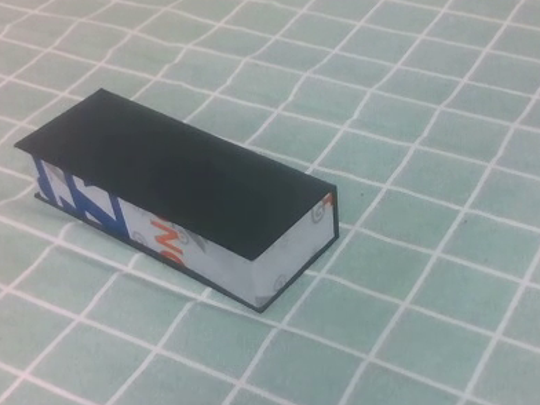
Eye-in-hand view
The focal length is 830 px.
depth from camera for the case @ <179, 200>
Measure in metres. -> About 0.420 m
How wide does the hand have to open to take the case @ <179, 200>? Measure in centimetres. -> About 7.5 cm
